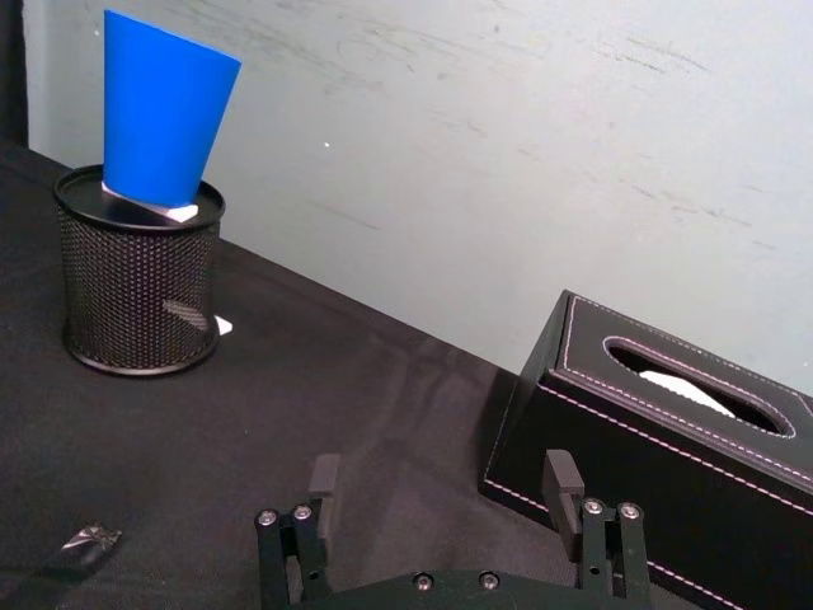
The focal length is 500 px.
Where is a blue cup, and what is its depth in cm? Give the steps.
Pixel: (163, 108)
Endpoints: (122, 210), (174, 35)
Size in pixels = sqrt((174 - 122)^2 + (210 - 35)^2) = 183 px
Real size: about 9.0 cm
Depth = focal length * real size / size in pixels = 500 * 9.0 / 183 = 24.6 cm
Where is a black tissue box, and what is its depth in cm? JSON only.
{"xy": [673, 444], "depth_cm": 24.7}
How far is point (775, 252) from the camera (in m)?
0.59
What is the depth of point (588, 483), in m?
0.27
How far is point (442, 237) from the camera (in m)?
0.71
